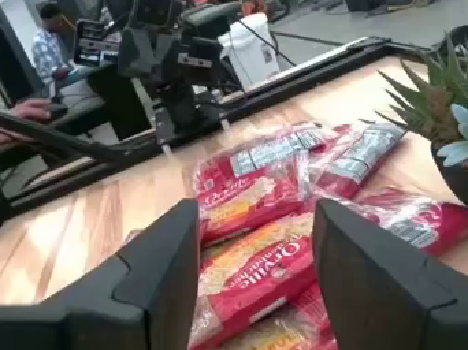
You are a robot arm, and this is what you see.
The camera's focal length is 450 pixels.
[INFO] the bag seen at (270, 279) offset from the gripper tips along pointing direction (centimetres): 16.6
[INFO] the bag seen at (270, 279) side-to-side offset from the fingertips (centimetres; count right as positive): 3.1
[INFO] gripper-frame up/down to the bag seen at (270, 279) (centimetres; use signs: + is up): -14.7
